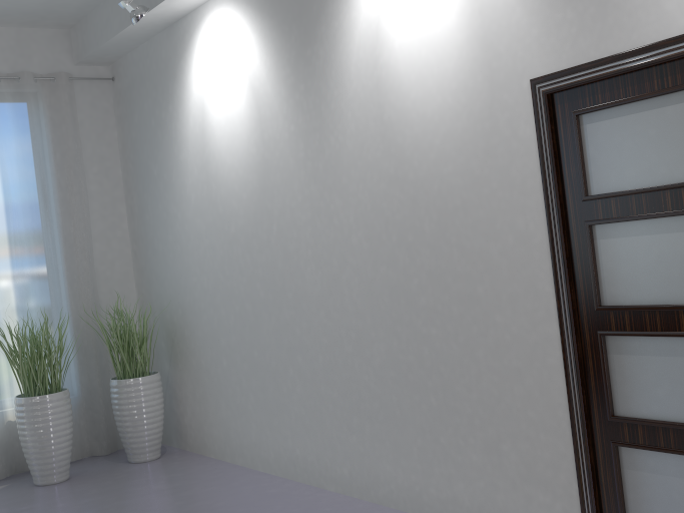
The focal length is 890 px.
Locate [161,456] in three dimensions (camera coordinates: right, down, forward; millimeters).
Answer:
(-1401, 1552, 6889)

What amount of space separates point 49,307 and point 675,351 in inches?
199

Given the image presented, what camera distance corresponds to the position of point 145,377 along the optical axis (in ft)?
22.0

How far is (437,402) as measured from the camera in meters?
4.47

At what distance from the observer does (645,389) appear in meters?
3.51

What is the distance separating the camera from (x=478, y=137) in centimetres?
405

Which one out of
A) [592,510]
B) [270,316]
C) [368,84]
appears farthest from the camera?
[270,316]

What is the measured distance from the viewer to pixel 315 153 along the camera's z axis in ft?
16.8

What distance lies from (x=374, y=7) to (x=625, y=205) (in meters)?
1.79

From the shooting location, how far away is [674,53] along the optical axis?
3.20 meters

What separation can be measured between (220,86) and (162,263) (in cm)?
170

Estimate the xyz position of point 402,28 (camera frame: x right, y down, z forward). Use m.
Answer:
(0.30, -1.13, 4.39)

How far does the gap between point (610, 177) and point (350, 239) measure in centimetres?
175

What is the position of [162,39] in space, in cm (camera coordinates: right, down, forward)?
(-134, -162, 659)

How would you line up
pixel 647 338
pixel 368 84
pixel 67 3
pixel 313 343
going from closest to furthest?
pixel 647 338 < pixel 368 84 < pixel 313 343 < pixel 67 3

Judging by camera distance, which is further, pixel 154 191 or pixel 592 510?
pixel 154 191

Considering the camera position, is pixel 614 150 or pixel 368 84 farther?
pixel 368 84

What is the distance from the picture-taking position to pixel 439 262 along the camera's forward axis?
4.35 m

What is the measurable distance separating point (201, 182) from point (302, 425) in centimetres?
191

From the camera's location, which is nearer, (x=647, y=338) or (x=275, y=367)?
(x=647, y=338)

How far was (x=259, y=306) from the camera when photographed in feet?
19.1

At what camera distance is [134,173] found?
23.8 ft

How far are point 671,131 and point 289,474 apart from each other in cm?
344
